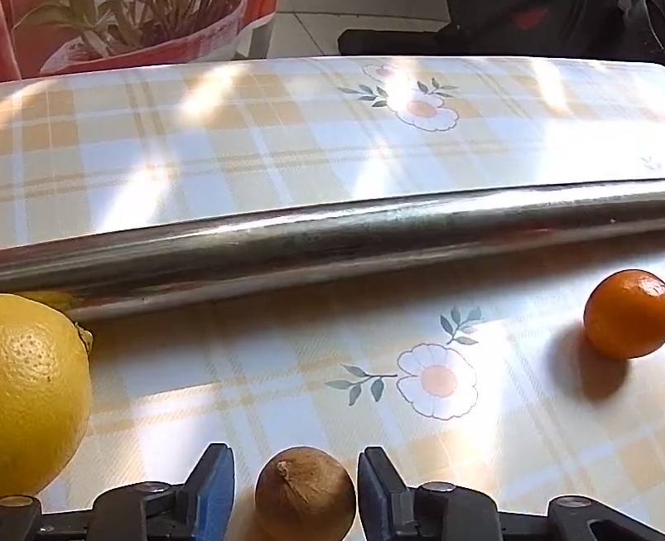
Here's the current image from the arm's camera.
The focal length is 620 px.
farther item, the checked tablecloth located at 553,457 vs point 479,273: point 479,273
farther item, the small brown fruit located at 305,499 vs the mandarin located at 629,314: the mandarin
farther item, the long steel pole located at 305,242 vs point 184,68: point 184,68
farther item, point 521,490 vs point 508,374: point 508,374
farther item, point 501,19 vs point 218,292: point 501,19
